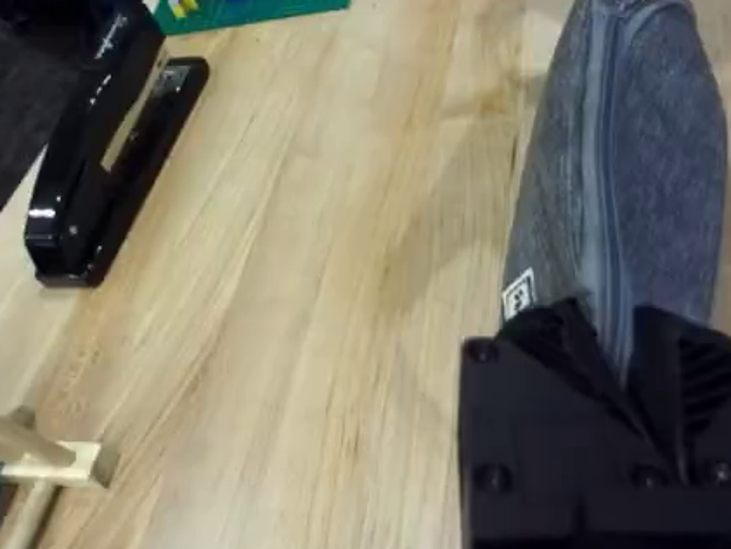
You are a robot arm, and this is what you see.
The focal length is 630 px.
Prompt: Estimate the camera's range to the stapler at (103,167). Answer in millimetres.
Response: That's 355 mm.

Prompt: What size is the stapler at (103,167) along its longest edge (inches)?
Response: around 6.6 in

